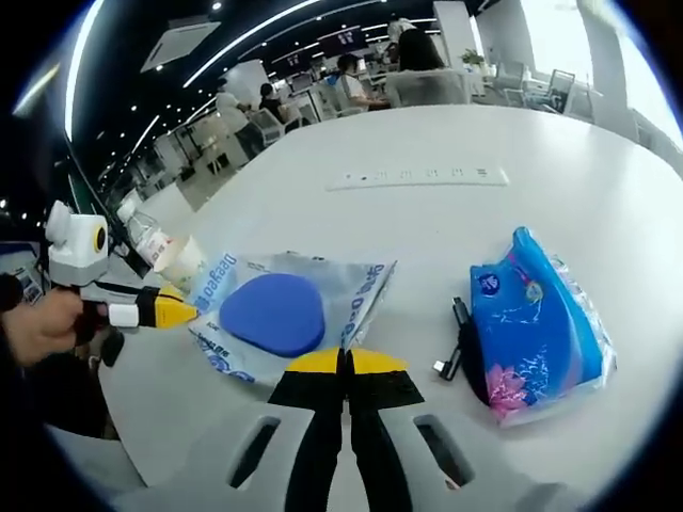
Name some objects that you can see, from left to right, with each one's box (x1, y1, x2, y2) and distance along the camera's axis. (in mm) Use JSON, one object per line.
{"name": "paper cup", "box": [154, 237, 206, 294], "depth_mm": 220}
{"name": "clear plastic packaging bag", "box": [188, 253, 397, 385], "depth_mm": 166}
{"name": "blue rounded object", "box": [219, 274, 325, 357], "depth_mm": 168}
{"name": "office chair", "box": [251, 109, 284, 147], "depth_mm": 2465}
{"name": "white power strip", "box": [327, 166, 509, 191], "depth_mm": 316}
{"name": "office chair", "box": [386, 69, 471, 108], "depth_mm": 839}

